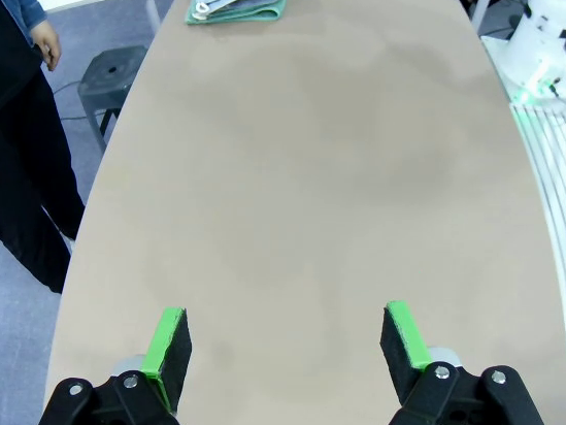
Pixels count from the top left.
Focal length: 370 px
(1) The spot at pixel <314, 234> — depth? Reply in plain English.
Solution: That's 16.1 inches.
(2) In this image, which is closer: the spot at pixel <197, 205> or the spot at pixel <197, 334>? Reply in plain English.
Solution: The spot at pixel <197, 334> sits closer.
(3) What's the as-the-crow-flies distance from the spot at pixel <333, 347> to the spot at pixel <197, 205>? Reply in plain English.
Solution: It's about 8.7 inches.
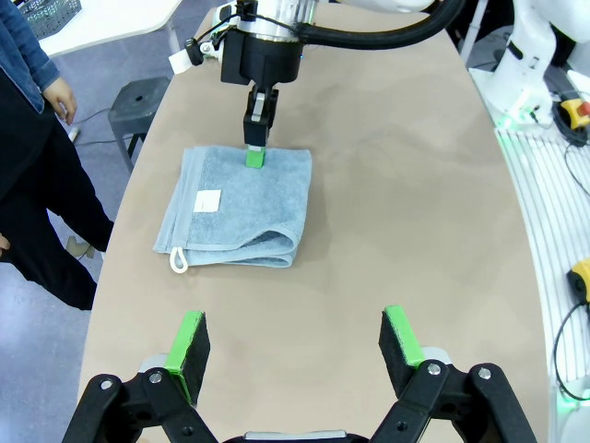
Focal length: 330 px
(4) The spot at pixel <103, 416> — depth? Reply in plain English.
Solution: That's 2.9 inches.
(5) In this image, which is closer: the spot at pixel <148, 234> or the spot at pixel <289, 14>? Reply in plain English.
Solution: The spot at pixel <289, 14> sits closer.
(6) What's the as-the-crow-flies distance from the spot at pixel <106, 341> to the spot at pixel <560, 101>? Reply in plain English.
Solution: It's about 48.3 inches.
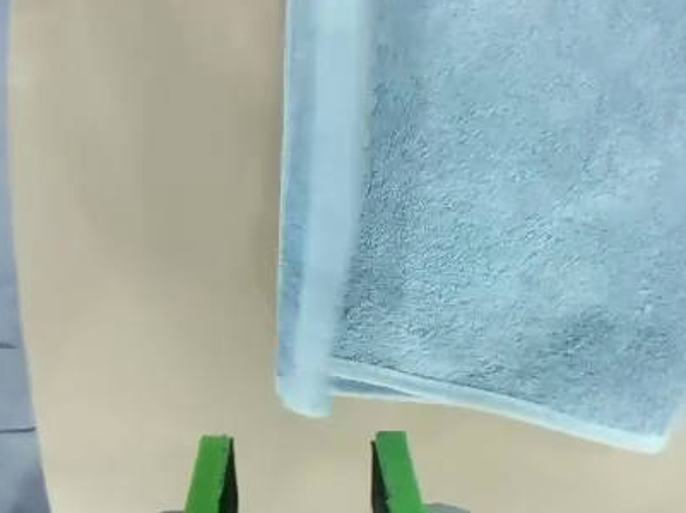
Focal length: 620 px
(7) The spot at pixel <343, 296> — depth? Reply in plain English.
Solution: That's 8.4 inches.
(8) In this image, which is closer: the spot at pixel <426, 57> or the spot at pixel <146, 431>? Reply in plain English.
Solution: The spot at pixel <426, 57> sits closer.
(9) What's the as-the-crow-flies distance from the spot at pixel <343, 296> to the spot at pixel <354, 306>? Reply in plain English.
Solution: It's about 0.2 inches.
